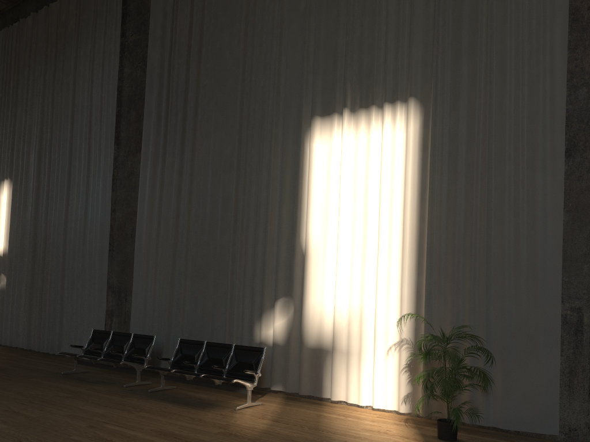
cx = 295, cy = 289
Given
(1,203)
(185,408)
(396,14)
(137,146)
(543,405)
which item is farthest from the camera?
(1,203)

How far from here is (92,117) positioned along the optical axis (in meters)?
11.4

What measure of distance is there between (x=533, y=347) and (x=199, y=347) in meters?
4.84

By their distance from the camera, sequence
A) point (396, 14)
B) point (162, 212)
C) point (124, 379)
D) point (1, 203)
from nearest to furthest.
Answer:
point (396, 14) < point (124, 379) < point (162, 212) < point (1, 203)

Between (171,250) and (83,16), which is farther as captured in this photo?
(83,16)

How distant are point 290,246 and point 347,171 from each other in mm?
1485

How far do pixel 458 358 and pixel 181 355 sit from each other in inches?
174

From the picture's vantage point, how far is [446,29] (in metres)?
6.85

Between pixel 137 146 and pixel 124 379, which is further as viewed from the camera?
pixel 137 146

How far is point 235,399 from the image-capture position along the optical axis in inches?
303

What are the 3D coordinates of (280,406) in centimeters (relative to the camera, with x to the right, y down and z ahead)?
(-20, 169, 729)

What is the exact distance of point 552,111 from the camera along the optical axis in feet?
20.0

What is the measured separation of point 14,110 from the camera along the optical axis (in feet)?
43.7

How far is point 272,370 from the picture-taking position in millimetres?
8139

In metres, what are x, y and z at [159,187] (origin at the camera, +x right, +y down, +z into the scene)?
(-2.65, -1.98, 9.89)

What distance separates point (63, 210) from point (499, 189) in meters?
9.74

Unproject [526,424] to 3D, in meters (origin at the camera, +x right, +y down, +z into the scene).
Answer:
(2.78, 1.62, 6.06)

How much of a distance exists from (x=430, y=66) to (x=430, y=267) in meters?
2.80

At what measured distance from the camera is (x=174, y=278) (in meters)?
9.64

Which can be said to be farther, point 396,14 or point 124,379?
point 124,379

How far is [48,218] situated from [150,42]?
4810 mm

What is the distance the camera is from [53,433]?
533 centimetres

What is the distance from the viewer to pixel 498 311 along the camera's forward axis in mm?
6321
